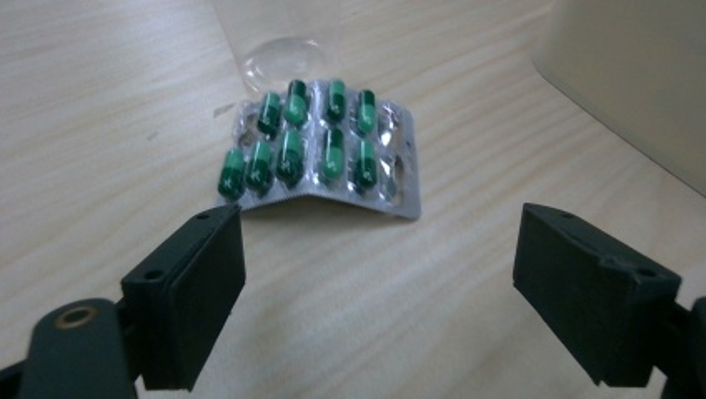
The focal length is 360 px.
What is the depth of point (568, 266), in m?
0.074
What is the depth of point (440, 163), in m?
0.149
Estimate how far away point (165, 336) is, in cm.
6.2
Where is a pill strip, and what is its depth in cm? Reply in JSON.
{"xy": [322, 150], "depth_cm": 13.0}
